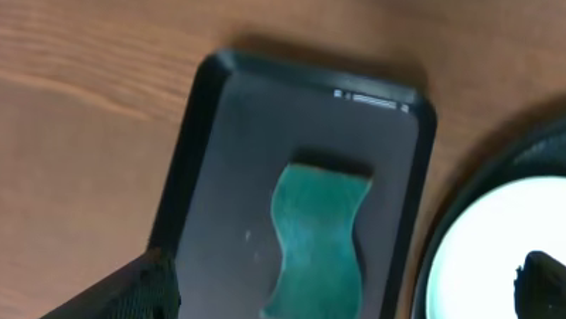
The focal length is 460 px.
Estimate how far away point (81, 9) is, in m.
0.412
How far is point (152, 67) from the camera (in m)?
0.400
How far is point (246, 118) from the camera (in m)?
0.388
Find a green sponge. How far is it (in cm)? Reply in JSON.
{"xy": [313, 304], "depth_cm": 33.4}
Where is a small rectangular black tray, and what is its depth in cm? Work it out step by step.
Pixel: (276, 112)
Endpoints: (164, 196), (407, 250)
Size in pixels = sqrt((407 - 164)**2 + (250 - 196)**2) = 249 px
Physical size ~ 19.3 cm
Depth = focal length * physical size / size in pixels = 460 * 19.3 / 249 = 35.7 cm
